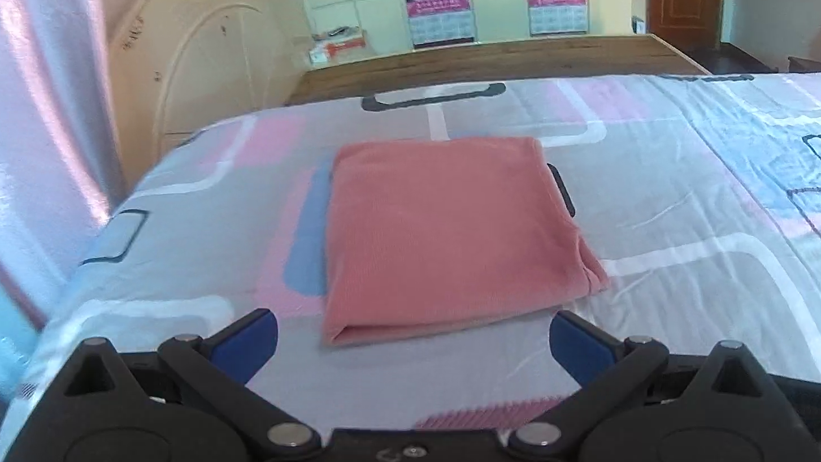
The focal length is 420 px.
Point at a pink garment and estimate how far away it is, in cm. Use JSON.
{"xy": [441, 238], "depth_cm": 40.6}
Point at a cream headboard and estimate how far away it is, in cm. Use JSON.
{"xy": [198, 56], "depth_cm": 114.7}
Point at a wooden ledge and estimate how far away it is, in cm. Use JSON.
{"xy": [481, 56], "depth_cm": 195.2}
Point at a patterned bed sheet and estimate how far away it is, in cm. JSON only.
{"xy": [678, 198], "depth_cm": 45.0}
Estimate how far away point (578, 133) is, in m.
0.590
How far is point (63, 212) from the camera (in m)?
0.483
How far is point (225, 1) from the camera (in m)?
1.316
